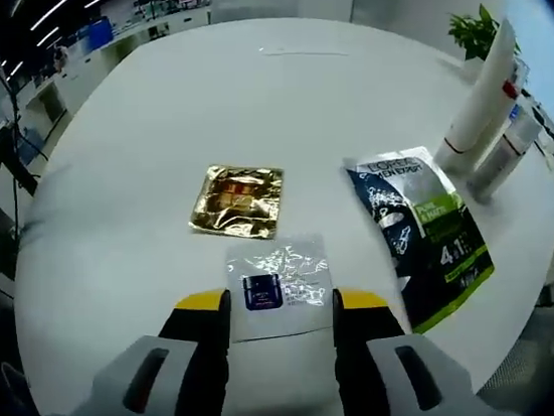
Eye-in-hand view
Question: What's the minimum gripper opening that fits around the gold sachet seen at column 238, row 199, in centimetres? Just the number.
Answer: 7

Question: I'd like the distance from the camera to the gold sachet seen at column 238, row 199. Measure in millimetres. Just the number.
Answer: 163

